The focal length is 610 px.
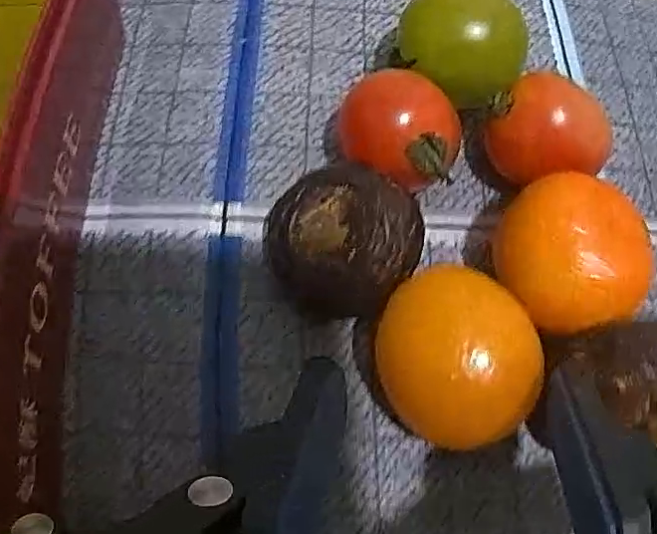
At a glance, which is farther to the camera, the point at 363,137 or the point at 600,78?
the point at 600,78

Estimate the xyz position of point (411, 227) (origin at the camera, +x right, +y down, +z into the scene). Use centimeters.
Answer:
(1.8, -0.8, 13.1)

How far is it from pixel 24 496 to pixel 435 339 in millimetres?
90

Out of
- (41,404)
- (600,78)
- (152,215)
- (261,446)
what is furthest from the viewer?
(600,78)

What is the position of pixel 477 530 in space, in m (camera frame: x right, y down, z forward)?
(0.033, 0.063, 0.132)

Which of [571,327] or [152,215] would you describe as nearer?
[571,327]

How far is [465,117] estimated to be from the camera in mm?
166

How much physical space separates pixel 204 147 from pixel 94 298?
49 millimetres

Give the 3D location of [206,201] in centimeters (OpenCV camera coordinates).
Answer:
(-3.2, -1.6, 15.5)

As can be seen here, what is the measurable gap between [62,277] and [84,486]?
4.8cm

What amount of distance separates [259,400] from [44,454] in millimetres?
52

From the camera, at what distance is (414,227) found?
0.433 feet

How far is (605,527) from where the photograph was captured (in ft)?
0.223

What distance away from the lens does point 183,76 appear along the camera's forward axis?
16.7 cm

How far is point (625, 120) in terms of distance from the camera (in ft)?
0.575

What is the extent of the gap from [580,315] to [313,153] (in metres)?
0.081

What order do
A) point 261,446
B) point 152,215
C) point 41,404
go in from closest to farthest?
point 261,446 → point 41,404 → point 152,215

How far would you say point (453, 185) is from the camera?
0.531ft

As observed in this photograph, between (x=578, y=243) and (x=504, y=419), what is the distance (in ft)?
0.135

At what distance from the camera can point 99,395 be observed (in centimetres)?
13.6

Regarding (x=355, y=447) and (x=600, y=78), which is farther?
(x=600, y=78)

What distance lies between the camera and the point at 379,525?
5.16 inches

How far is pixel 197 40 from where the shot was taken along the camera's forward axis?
0.562 ft
